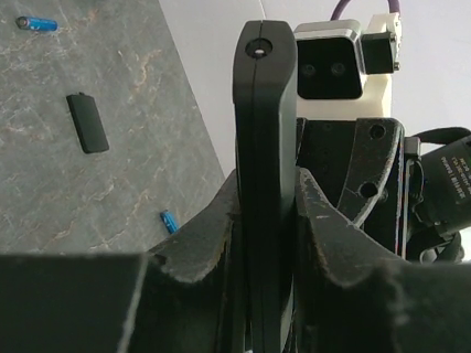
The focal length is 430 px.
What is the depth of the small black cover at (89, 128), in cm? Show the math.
True size: about 5.7 cm
Opposite edges: (79, 94), (97, 152)
Apparent size = sqrt((97 - 79)^2 + (152 - 94)^2) = 61 px
Distance from the camera = focal length * true size / apparent size = 430 * 5.7 / 61 = 40.2 cm
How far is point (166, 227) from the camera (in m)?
0.498
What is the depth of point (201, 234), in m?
0.092
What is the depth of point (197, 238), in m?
0.089
